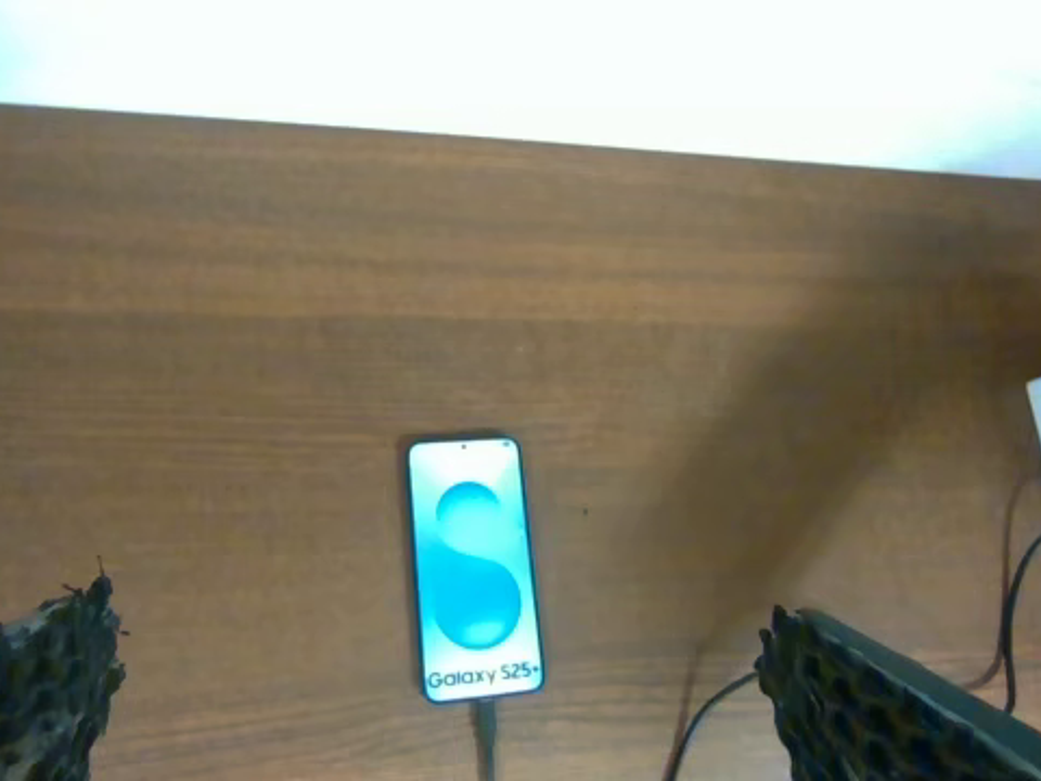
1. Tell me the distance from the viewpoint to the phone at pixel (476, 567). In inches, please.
17.4 in.
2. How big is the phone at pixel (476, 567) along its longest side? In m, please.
0.158 m.
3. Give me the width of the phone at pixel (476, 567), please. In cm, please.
7.5 cm.
